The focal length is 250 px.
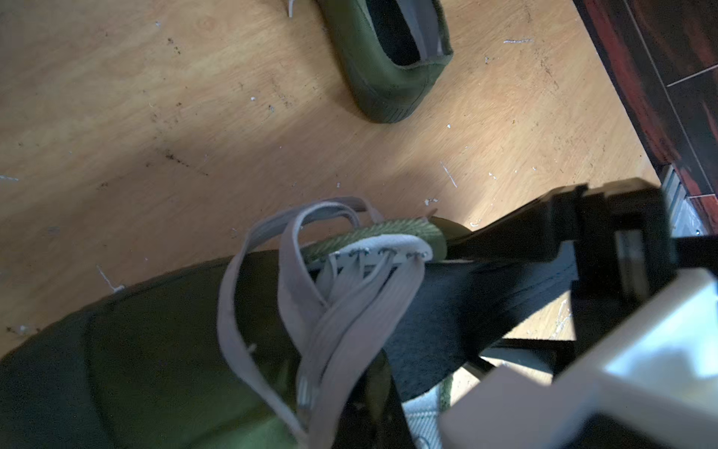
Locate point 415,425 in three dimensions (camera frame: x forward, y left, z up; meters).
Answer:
(0.198, -0.039, -0.147)

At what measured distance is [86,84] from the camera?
0.158m

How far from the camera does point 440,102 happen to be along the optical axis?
27.6cm

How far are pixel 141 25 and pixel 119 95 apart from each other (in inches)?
2.00

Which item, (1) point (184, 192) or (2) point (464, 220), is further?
(2) point (464, 220)

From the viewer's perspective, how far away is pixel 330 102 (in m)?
0.223

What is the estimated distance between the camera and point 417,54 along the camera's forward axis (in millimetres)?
216

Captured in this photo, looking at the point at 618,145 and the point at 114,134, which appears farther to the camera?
the point at 618,145

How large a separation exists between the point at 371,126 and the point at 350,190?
6.4 cm

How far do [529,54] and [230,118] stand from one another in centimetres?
39.7

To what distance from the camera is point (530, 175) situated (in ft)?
1.070

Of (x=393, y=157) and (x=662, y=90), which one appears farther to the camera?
(x=662, y=90)

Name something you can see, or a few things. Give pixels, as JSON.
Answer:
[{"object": "green shoe", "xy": [137, 350]}]

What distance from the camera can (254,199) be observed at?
191mm

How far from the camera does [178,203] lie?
172mm

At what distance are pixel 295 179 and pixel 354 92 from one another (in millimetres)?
89

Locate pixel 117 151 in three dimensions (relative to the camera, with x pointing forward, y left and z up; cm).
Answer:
(16.1, 15.9, 4.5)

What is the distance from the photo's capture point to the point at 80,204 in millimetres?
152
